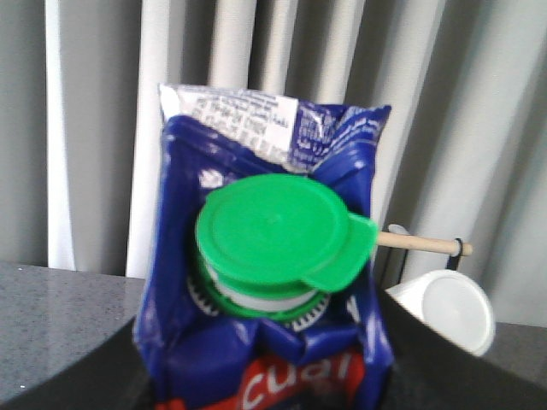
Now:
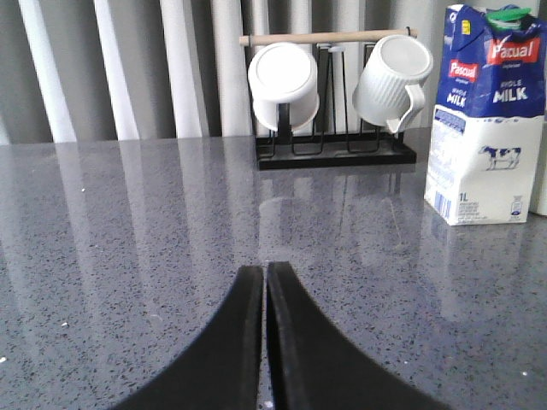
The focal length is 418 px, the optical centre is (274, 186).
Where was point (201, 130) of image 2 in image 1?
hidden
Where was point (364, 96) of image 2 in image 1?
hidden
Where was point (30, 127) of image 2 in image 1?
out of view
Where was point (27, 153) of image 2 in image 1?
out of view
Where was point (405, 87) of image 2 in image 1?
hidden
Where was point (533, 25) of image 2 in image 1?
out of view
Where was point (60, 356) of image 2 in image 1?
out of view
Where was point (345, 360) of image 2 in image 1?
on the gripper
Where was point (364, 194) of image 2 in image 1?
out of view
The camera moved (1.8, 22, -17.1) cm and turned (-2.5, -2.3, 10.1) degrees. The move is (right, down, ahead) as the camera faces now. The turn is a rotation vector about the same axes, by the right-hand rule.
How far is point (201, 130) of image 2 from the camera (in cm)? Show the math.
In image 1: hidden, so can't triangulate
Depth by eye ≈ 76.6 cm
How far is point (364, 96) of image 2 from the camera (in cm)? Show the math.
In image 1: hidden, so can't triangulate
Depth by eye ≈ 56.0 cm
